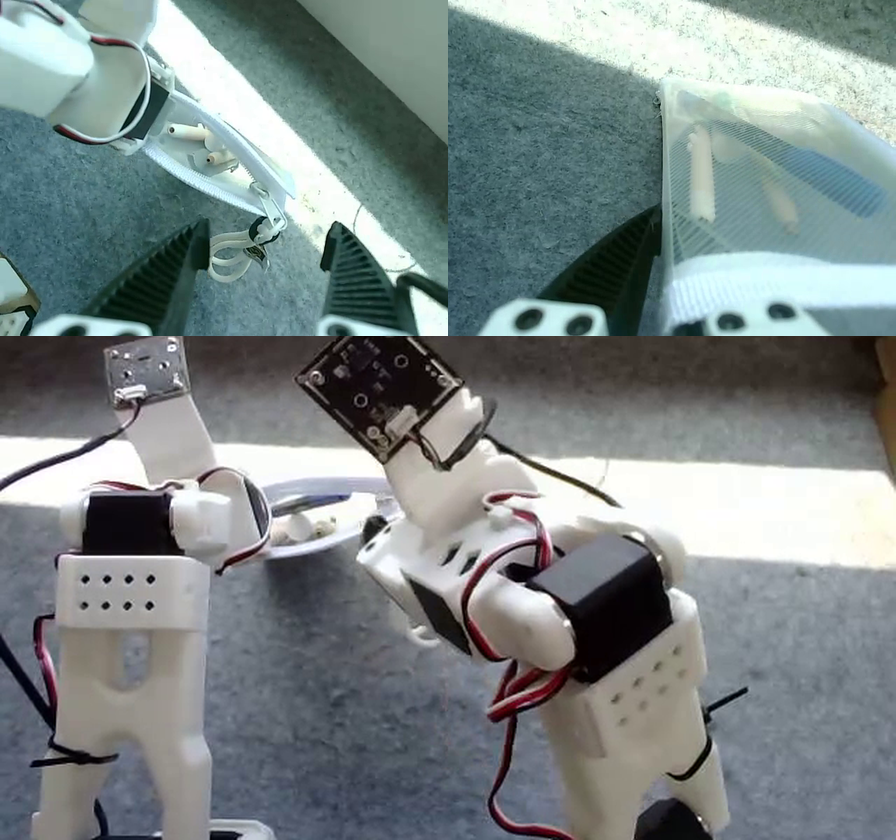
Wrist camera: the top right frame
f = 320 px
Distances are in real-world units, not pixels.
Input: Give me the direct distance from the spot at (529, 132) to the spot at (528, 84).
Output: 3.5 cm
Input: distance the spot at (519, 99) and the spot at (787, 133)
Output: 19.9 cm
Input: What's the depth of the spot at (528, 84) in this frame?
Output: 23.3 cm
Input: How far is the spot at (491, 166) located from the spot at (879, 76)?
Output: 31.4 cm
Input: Please tell me the depth of the spot at (529, 132) as seen from the camera.
Output: 23.4 cm
Input: Distance of the spot at (787, 133) from the lens?
Output: 23.5 cm
